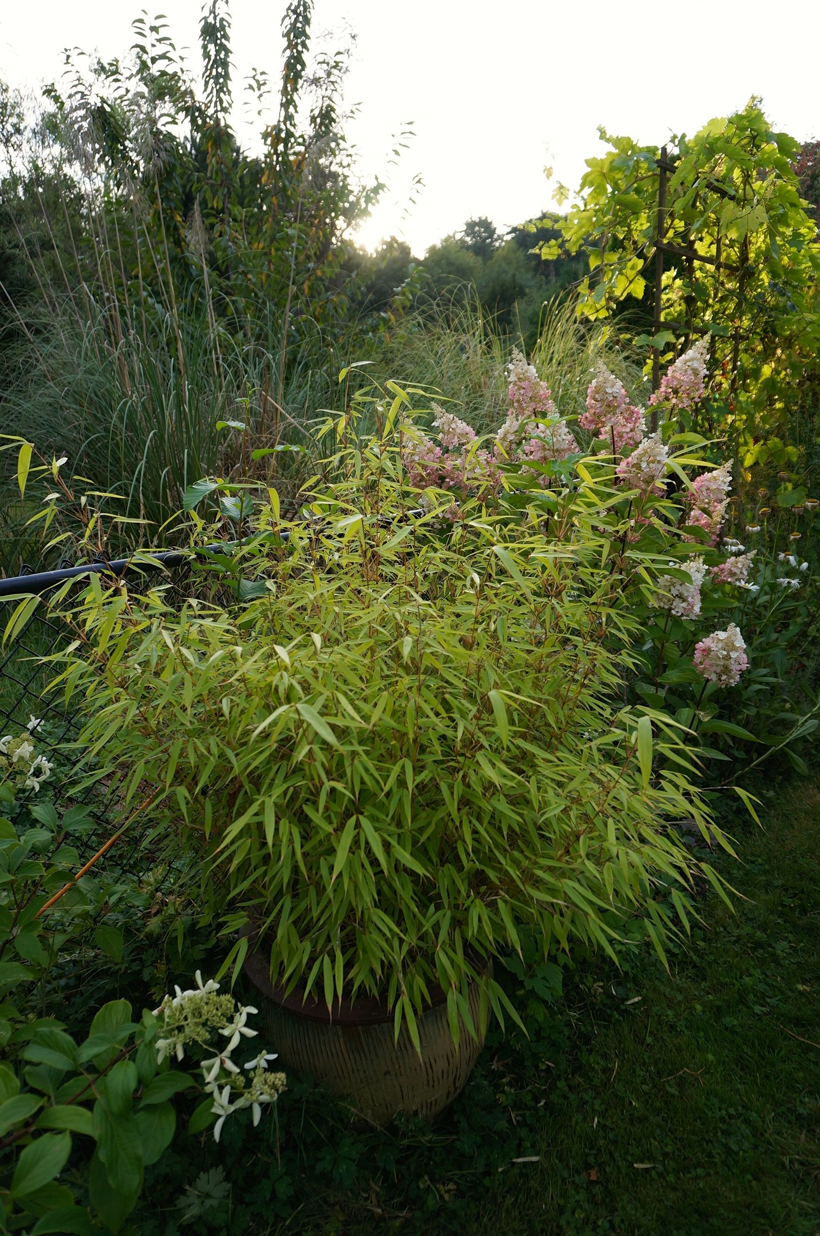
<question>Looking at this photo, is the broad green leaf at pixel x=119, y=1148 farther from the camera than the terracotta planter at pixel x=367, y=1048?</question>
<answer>No</answer>
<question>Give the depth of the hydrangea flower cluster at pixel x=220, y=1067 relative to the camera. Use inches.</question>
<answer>I'd estimate 49.6 in.</answer>
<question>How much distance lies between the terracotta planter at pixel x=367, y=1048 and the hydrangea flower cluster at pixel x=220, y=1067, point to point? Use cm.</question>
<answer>Around 28.3 cm.</answer>
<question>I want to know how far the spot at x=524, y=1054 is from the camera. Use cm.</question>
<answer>Roughly 173.2 cm from the viewpoint.</answer>
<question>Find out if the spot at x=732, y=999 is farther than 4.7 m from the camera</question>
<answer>No</answer>
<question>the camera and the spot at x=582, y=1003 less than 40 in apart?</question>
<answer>No</answer>
